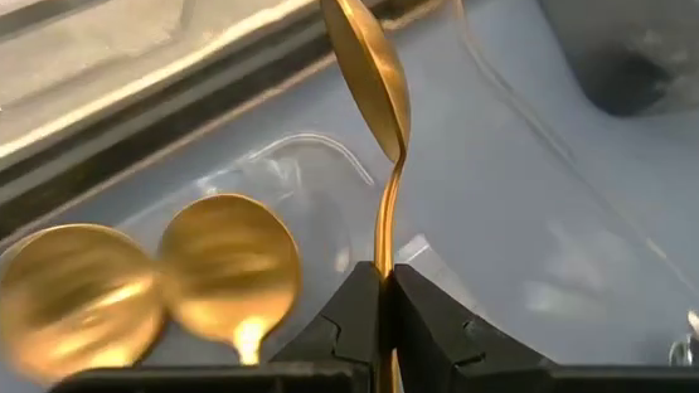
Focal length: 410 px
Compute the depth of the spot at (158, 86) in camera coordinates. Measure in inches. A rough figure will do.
approx. 7 inches
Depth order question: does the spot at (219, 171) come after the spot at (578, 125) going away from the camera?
nope
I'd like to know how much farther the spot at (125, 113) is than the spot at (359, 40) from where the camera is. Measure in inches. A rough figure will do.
approx. 2 inches
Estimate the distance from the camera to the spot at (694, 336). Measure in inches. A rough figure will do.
approx. 7 inches
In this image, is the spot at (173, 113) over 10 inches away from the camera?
nope
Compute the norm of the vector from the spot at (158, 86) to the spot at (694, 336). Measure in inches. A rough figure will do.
approx. 10 inches
